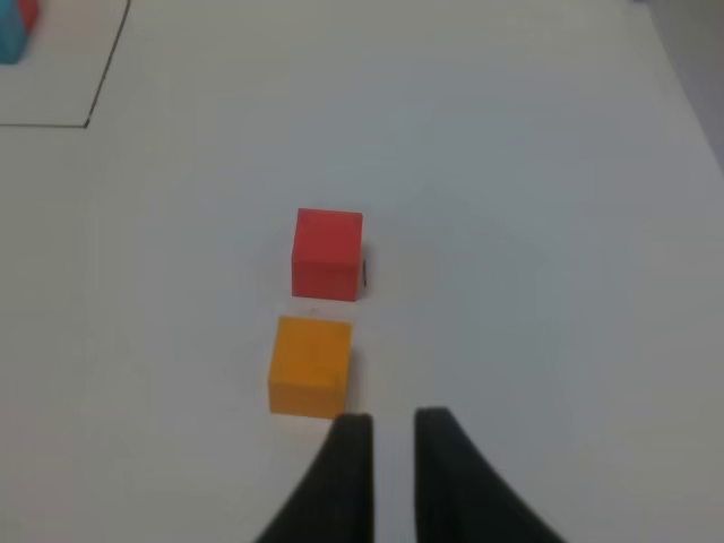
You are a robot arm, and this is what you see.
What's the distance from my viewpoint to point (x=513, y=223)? Maybe 49.0 cm.
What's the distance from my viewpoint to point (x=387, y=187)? Maybe 50.3 cm.
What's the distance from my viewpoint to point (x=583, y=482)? Maybe 37.4 cm.
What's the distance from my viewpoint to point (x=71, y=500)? Maybe 34.6 cm.
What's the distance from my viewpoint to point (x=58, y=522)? Maybe 33.8 cm.
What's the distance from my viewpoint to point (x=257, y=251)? Maybe 45.6 cm.
